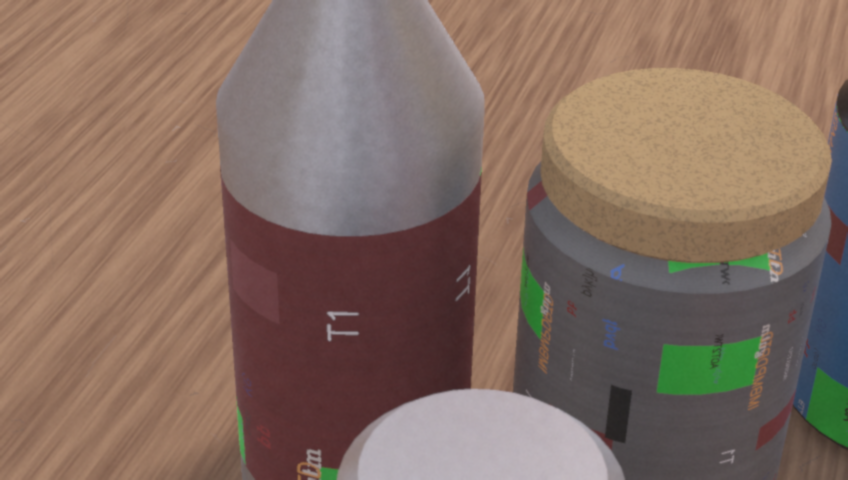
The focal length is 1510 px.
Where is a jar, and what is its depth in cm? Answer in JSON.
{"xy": [673, 269], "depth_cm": 35.2}
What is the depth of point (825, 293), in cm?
45.2
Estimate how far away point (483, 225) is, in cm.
56.9
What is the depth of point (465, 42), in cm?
68.6
